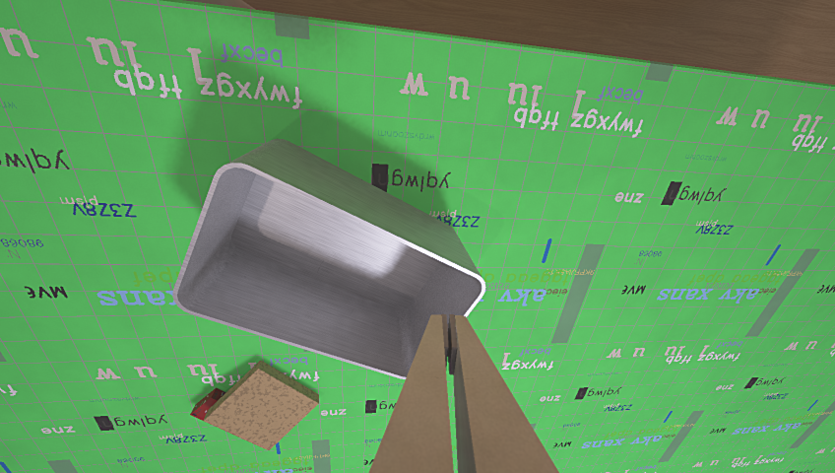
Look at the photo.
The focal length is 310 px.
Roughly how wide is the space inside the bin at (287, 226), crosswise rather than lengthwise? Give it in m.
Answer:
0.11 metres
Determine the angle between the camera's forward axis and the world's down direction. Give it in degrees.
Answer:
27°
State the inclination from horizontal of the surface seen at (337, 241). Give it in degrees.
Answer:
0°
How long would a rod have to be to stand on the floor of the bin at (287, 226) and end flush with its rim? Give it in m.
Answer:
0.09 metres
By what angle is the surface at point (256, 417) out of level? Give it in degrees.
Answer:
11°
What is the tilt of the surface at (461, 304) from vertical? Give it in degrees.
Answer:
0°
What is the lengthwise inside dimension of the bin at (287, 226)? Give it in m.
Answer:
0.19 metres
